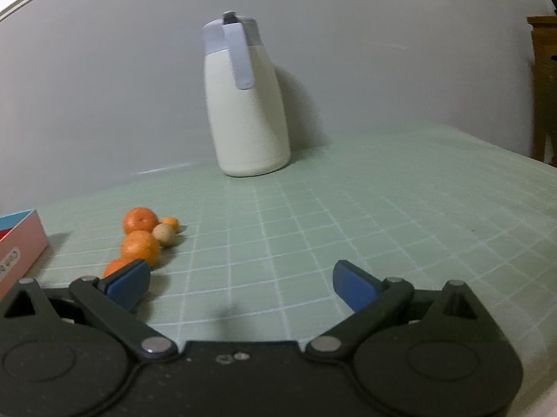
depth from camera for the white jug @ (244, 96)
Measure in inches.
Around 17.1in.
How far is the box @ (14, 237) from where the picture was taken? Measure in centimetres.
Around 28.4cm.
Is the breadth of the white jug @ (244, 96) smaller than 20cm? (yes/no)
Yes.
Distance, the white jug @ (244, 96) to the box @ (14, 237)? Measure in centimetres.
Around 39.4cm.
